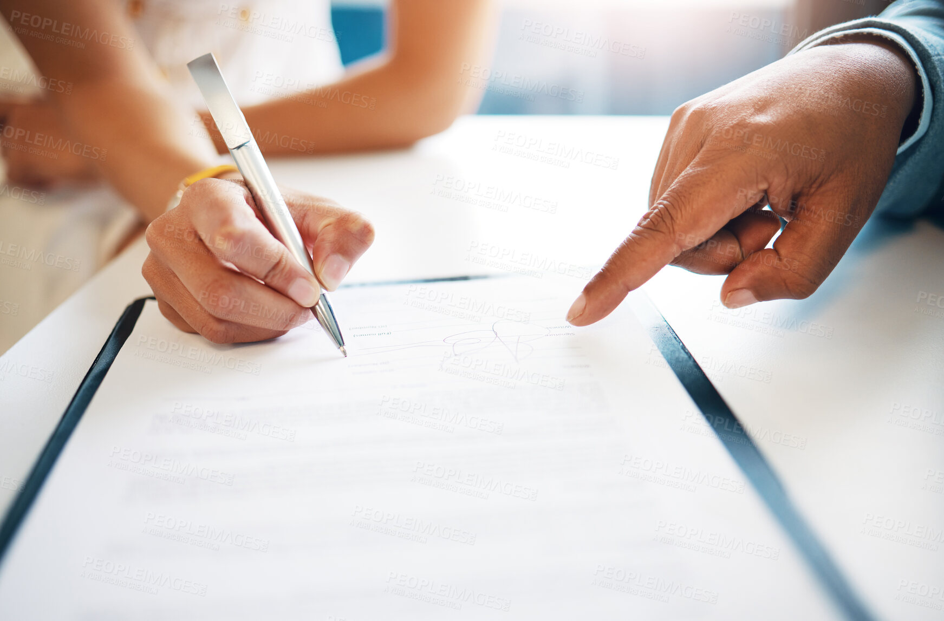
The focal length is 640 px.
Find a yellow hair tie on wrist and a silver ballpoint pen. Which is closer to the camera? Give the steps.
Yellow hair tie on wrist: at (196, 178), depth ≈ 32.3 cm
Silver ballpoint pen: at (258, 176), depth ≈ 24.2 cm
Compare the depths: 24.2 < 32.3
Closer: silver ballpoint pen
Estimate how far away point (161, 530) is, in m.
0.180
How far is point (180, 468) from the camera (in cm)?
19.8
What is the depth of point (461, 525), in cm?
17.7
